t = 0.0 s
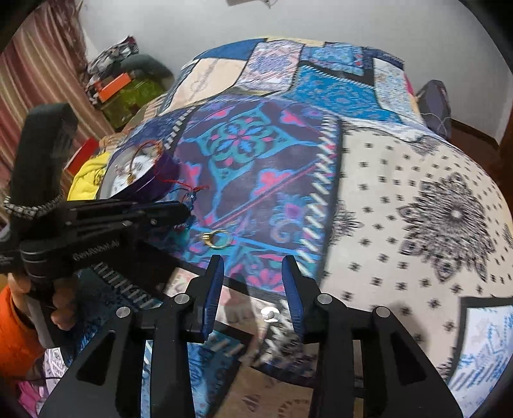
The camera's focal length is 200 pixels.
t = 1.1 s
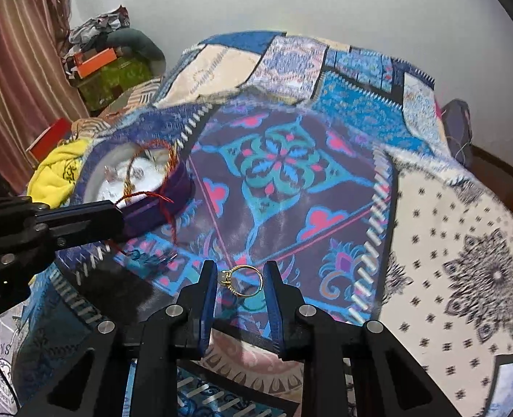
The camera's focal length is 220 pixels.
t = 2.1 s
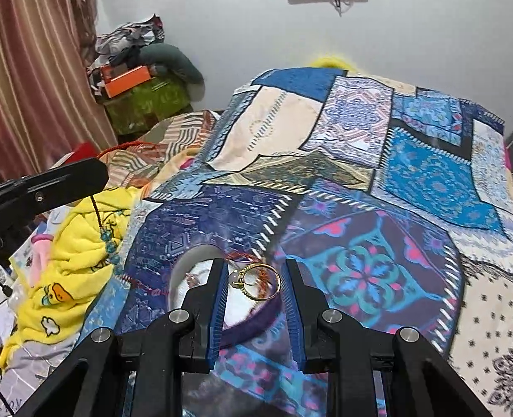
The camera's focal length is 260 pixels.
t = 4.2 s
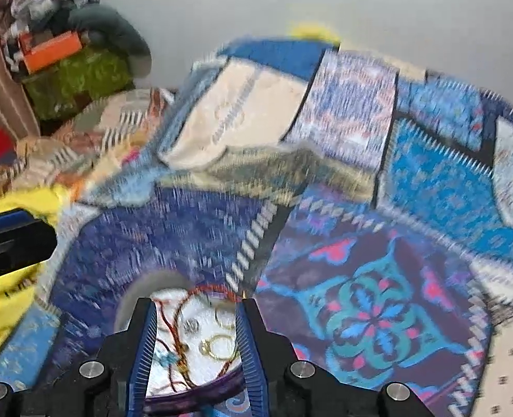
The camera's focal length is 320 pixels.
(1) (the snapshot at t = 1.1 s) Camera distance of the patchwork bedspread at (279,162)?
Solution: Approximately 0.187 meters.
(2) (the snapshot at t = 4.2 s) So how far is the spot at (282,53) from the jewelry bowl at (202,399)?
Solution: Estimated: 0.650 meters.
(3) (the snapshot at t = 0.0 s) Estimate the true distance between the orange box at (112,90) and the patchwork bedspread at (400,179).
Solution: Roughly 1.728 meters.
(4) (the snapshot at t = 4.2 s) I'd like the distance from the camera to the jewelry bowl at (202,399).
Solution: The camera is 0.171 meters from the jewelry bowl at (202,399).
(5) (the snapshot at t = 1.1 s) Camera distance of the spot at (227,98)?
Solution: Looks like 0.272 meters.
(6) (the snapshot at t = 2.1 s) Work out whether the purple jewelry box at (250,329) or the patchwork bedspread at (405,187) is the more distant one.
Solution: The patchwork bedspread is further.
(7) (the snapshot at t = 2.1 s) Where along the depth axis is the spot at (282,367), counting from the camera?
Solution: Roughly 0.185 meters.
